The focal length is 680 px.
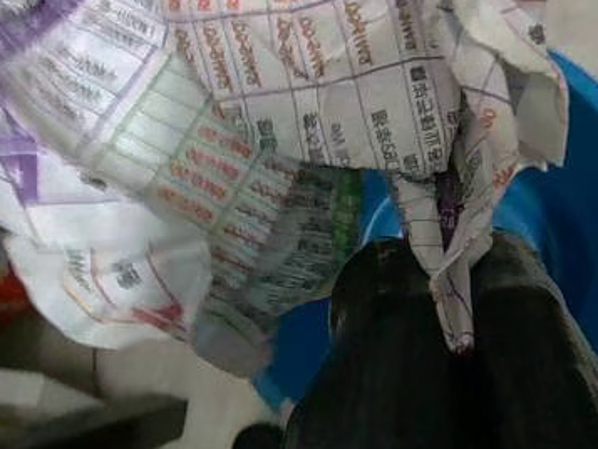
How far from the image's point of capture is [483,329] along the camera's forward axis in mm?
68

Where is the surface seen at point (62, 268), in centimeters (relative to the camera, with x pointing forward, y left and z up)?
(11.8, 3.8, -0.7)

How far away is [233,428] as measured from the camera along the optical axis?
66.1 centimetres

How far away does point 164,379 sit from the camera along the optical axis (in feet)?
2.257

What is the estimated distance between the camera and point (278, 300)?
11.6 cm

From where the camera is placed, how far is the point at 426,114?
0.080 metres

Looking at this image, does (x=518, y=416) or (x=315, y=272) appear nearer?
(x=518, y=416)

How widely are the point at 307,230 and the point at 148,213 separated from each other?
2.5 centimetres

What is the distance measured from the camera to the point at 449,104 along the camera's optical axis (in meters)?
0.078

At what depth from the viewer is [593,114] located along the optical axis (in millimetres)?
372

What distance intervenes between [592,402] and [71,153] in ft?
0.273

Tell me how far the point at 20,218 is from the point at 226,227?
34 mm

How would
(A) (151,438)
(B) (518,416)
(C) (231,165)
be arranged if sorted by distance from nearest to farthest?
(B) (518,416)
(C) (231,165)
(A) (151,438)

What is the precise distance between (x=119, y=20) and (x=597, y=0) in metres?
0.605

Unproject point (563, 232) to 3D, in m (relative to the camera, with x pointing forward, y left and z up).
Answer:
(0.534, -0.214, -0.007)

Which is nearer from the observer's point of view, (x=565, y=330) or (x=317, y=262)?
(x=565, y=330)

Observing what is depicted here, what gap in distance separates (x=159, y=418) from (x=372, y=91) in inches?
23.87

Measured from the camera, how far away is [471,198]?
0.078 metres

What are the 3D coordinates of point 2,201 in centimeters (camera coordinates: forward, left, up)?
(11.6, 4.7, 0.4)

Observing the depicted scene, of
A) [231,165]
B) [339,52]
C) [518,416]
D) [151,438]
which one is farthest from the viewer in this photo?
[151,438]

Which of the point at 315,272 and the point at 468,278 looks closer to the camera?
the point at 468,278

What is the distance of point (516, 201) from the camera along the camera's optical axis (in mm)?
595
